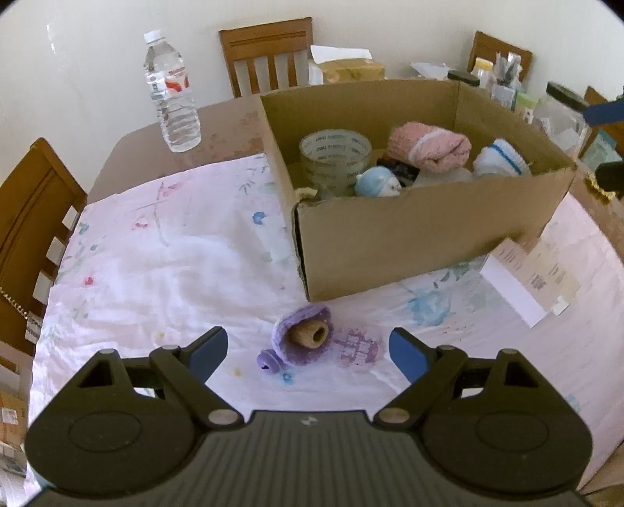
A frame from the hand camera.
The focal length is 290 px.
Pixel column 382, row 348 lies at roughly 21.0 cm from the camera.
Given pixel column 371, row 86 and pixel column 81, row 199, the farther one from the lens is pixel column 81, row 199.
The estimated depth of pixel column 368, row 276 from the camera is 22.6 cm.
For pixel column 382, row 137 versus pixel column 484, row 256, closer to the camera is pixel column 484, row 256.
